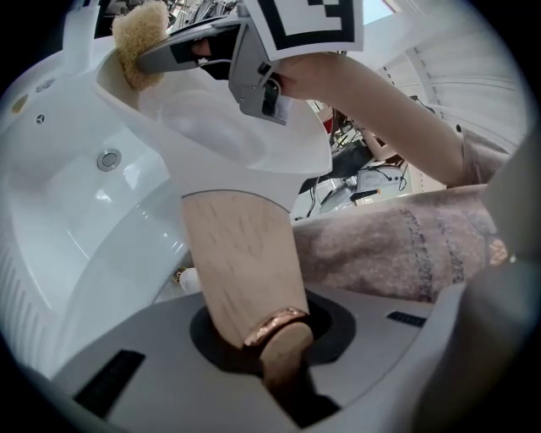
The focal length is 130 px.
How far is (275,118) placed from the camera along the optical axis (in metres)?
0.127

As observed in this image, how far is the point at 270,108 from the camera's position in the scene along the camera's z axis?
0.120m

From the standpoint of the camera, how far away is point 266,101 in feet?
0.370
